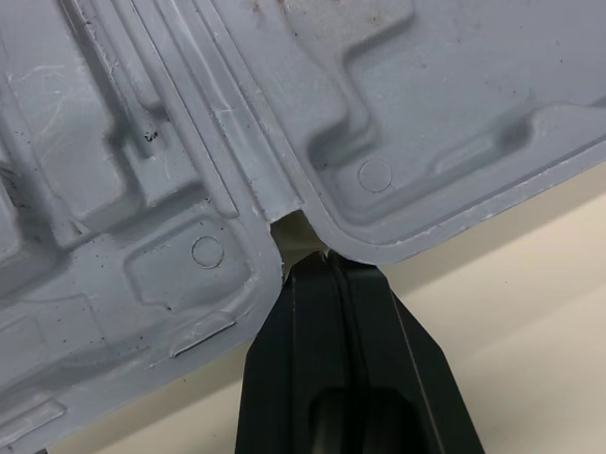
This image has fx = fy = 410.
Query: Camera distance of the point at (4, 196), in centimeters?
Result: about 9.3cm
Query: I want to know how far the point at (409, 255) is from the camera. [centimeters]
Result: about 8.1cm
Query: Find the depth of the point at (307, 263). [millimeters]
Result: about 88mm
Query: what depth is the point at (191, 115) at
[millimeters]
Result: about 88mm
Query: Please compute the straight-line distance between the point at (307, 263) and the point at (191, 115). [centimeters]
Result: about 4.1cm
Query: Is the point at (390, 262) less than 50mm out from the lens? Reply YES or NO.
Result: NO
